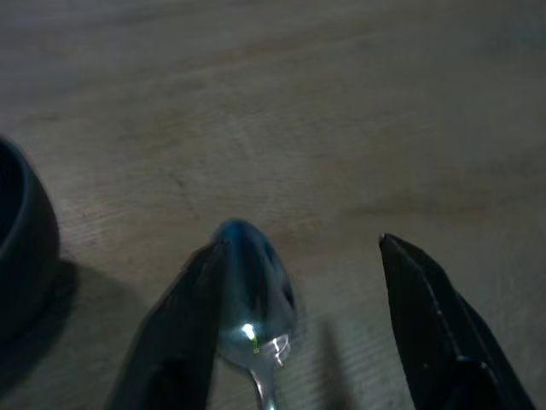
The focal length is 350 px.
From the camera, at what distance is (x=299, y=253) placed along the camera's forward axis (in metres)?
0.178

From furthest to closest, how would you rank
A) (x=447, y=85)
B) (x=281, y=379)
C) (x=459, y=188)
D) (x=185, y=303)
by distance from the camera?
1. (x=447, y=85)
2. (x=459, y=188)
3. (x=281, y=379)
4. (x=185, y=303)

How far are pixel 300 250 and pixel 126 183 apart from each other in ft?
0.357

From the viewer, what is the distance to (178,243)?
0.594ft

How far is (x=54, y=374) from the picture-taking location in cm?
14.6

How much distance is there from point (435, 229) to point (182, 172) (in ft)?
0.477

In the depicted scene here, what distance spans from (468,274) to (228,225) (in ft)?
0.391

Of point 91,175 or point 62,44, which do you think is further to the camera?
point 62,44

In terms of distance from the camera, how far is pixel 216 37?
0.294 metres

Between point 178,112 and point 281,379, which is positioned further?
point 178,112

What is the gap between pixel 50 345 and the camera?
5.99 inches

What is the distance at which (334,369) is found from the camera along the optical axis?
0.486 feet

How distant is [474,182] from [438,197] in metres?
0.027

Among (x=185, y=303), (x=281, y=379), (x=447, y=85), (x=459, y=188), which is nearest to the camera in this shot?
(x=185, y=303)

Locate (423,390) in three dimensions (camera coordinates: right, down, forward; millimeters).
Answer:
(29, 38, 72)

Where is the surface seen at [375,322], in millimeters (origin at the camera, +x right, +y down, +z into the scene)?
(43, 52, 159)

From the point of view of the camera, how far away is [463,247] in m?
0.181

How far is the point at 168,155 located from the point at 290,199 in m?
0.082

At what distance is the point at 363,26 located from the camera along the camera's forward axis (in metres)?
0.307

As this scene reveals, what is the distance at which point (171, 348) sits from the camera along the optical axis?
6.9 centimetres

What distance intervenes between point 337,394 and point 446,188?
128mm

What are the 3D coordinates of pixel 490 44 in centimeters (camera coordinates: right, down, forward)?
(17.5, -13.6, 29.2)

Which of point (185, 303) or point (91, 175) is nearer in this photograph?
point (185, 303)
